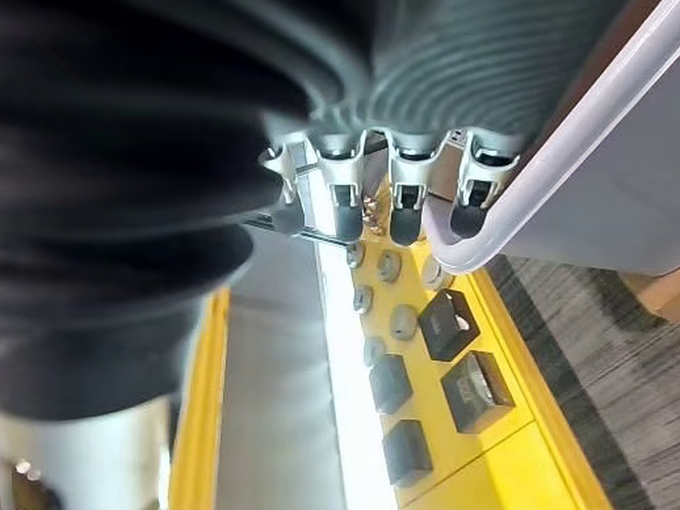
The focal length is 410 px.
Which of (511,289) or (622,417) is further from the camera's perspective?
(511,289)

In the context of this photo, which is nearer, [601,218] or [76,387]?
[76,387]

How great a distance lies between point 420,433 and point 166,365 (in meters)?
0.825

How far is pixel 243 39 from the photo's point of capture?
64mm

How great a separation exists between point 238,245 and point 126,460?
0.158ft

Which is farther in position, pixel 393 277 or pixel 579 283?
pixel 393 277

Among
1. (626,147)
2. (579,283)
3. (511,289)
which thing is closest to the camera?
(626,147)

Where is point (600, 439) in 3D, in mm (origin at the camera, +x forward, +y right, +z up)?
(682, 454, -322)

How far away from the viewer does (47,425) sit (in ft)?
0.263

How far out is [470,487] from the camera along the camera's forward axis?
2.227 ft

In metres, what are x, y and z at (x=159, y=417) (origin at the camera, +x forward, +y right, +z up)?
(0.088, -0.039, -0.036)

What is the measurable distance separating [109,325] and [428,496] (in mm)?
855

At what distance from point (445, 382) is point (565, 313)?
0.906 ft

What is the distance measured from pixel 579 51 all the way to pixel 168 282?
113 millimetres

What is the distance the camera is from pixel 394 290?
1016mm

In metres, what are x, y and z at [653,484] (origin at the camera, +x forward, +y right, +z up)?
(0.593, 0.483, -0.354)

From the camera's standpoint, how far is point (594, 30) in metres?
0.096

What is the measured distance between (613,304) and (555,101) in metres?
0.741

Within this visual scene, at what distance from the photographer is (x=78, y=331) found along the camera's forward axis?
0.091 metres

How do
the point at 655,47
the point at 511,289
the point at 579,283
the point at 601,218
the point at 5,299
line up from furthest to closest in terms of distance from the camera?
the point at 511,289 > the point at 579,283 > the point at 601,218 > the point at 655,47 > the point at 5,299

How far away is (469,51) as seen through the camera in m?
0.088

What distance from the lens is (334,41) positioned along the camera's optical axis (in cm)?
7.4

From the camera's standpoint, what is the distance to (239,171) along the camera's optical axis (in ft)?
0.249
